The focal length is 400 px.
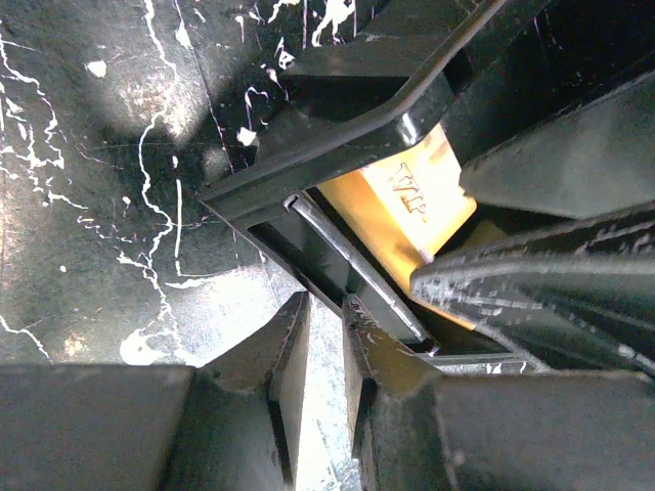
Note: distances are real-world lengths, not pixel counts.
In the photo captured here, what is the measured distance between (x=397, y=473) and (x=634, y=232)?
0.210 ft

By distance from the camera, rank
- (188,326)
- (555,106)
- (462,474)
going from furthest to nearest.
(555,106), (188,326), (462,474)

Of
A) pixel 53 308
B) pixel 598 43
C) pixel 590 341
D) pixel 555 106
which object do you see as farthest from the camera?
pixel 555 106

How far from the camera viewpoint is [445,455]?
1.18 inches

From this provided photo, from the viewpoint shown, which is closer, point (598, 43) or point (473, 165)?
point (473, 165)

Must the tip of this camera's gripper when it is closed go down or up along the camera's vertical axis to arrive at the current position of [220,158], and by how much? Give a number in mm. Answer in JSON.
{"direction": "up", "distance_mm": 52}

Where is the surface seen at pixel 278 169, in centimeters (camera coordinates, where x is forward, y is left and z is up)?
(10.1, 1.3, 2.0)

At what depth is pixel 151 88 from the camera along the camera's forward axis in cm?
12.3

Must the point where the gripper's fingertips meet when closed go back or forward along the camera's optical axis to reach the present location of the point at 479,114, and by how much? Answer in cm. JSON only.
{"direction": "forward", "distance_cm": 4.2}

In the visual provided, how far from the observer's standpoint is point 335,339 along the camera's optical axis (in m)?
0.20

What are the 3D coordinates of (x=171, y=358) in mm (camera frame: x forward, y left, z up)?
(160, 63, -44)

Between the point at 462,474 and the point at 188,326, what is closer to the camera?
the point at 462,474

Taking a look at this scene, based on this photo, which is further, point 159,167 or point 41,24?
point 159,167

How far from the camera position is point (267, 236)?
0.13 m

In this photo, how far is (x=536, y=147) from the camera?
13.2 centimetres

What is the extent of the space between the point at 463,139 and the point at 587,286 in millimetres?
122

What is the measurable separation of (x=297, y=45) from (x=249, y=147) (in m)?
0.04

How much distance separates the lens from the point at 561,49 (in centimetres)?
19.8

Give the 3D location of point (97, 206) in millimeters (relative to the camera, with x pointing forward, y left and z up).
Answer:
(127, 74, 14)

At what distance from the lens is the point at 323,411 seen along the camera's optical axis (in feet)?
0.71

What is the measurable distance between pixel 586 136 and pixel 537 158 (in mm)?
16

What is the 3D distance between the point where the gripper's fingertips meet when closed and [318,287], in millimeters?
11

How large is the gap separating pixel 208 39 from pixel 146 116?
31 mm

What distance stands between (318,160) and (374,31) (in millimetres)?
77

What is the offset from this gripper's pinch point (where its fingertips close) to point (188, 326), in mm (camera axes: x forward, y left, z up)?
(10, 54, -12)

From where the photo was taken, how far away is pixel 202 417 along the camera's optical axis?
0.123 ft

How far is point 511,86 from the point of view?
0.20 meters
